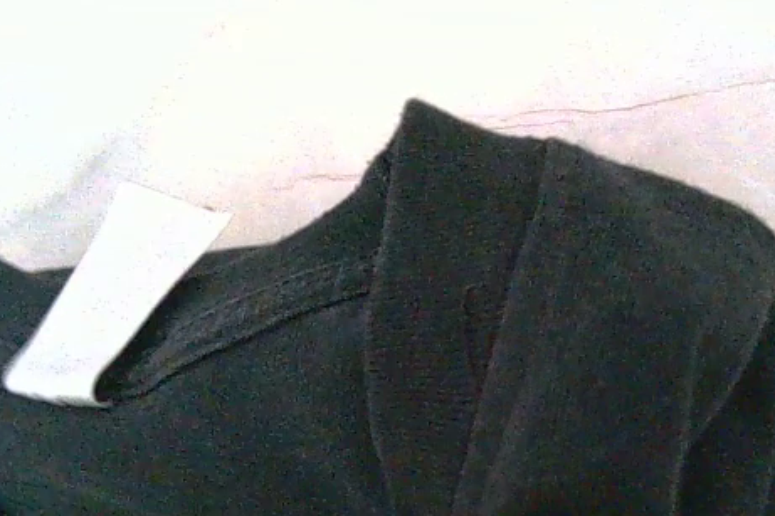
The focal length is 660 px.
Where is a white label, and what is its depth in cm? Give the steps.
Position in the image: (153, 234)
Opposite edges: (51, 403), (177, 200)
Size in pixels = sqrt((177 - 51)^2 + (403 - 200)^2) = 239 px
True size: about 4.8 cm
Depth = focal length * true size / size in pixels = 660 * 4.8 / 239 = 13.3 cm
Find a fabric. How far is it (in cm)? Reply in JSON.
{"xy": [511, 368], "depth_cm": 8.4}
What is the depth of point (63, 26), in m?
0.226
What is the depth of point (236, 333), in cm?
11.9
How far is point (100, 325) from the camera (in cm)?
13.1
